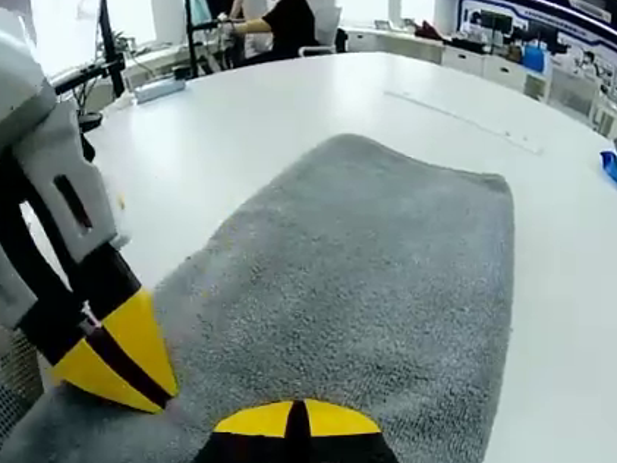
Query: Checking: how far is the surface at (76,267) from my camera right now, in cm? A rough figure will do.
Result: 9 cm
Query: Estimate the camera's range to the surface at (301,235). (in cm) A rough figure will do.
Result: 19 cm
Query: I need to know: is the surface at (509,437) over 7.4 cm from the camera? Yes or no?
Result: Yes
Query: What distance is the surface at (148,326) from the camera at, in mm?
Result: 105 mm
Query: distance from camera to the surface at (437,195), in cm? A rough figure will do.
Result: 23 cm
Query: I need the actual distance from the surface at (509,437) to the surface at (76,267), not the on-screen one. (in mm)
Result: 201 mm
